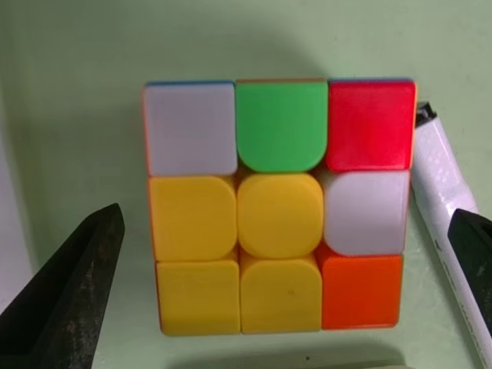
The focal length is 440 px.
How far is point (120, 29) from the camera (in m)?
0.134
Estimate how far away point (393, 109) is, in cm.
8.9
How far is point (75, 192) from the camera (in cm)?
14.6
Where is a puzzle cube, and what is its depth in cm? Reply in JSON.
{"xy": [310, 276], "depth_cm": 9.8}
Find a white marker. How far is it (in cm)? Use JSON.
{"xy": [440, 188], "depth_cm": 13.8}
